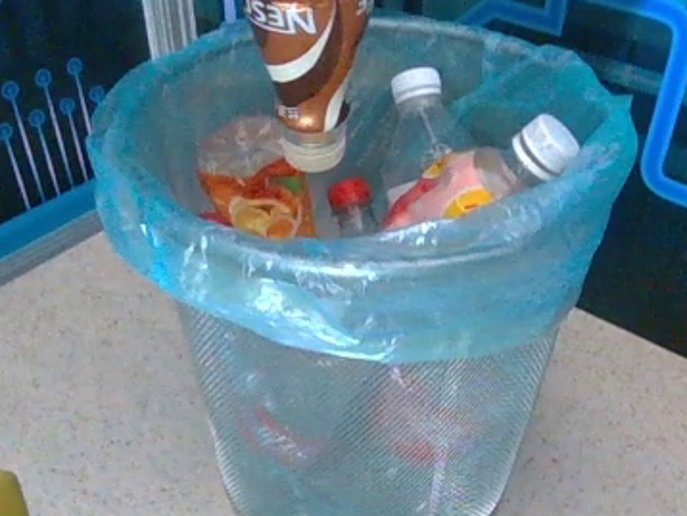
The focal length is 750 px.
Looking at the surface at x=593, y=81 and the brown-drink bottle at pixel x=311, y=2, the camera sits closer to the brown-drink bottle at pixel x=311, y=2.
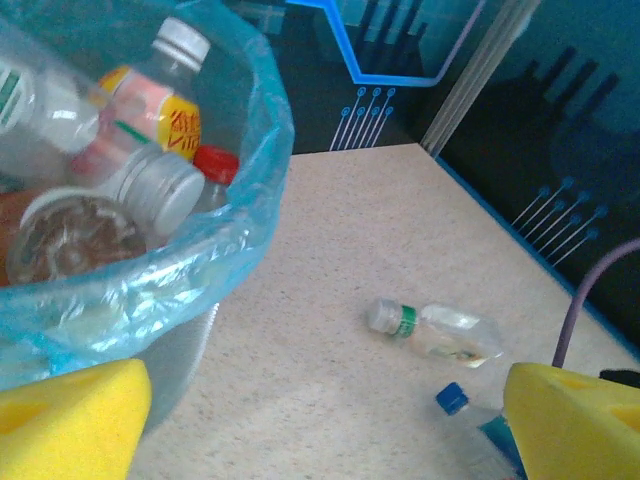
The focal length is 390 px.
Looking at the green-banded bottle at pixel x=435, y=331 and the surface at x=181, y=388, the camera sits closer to the surface at x=181, y=388.
